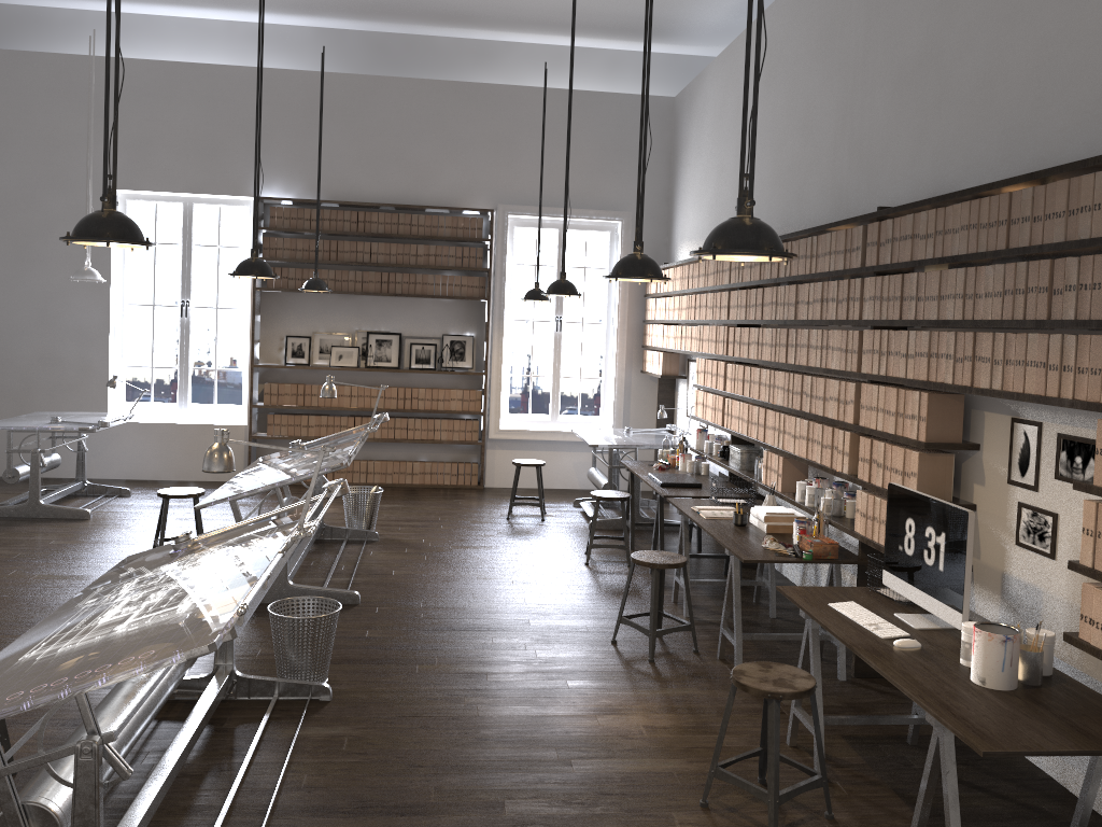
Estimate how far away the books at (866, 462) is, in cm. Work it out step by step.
Endpoints: (870, 437), (867, 482)
Physical size ≈ 22.8 cm
Size in pixels = √((870 − 867)² + (482 − 437)²) = 45 px
Focal length ≈ 950 px
Depth = focal length × physical size ÷ size in pixels = 950 × 22.8 ÷ 45 = 481.3 cm
